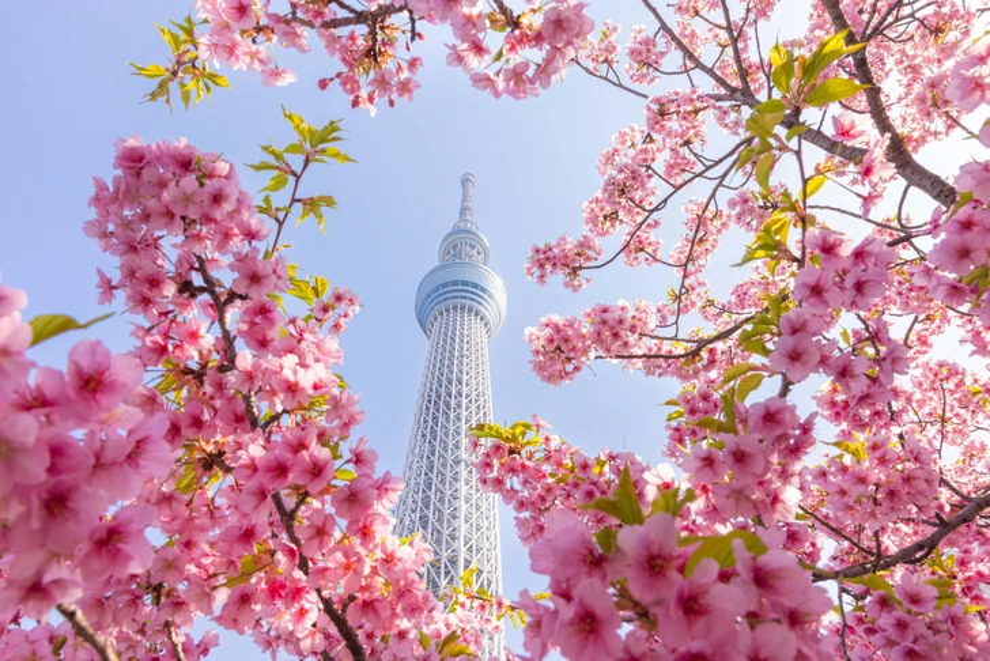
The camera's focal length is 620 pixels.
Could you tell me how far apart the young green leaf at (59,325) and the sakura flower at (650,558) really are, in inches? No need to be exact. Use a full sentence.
The Euclidean distance from the young green leaf at (59,325) to the sakura flower at (650,558) measures 10 inches.

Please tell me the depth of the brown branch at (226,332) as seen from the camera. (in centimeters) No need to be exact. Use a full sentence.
Along the camera's viewing axis, the brown branch at (226,332) is 46 centimeters out.

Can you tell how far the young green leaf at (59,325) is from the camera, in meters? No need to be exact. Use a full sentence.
The young green leaf at (59,325) appears at a camera distance of 0.23 meters.

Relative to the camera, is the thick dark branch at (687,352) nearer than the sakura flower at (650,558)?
no

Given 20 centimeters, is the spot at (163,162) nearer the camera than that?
no

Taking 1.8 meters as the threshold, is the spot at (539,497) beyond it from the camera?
no

